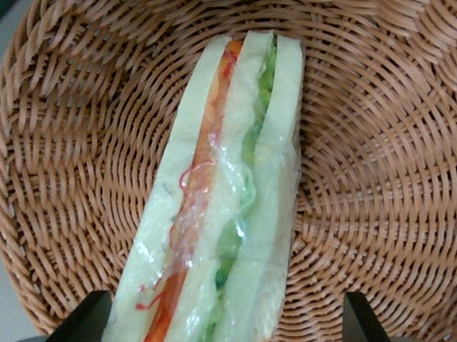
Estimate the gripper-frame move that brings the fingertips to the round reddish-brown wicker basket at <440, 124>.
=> right: 3.9 in, up: 2.7 in, forward: 1.5 in
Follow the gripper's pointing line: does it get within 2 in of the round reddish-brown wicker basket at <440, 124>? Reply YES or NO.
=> NO
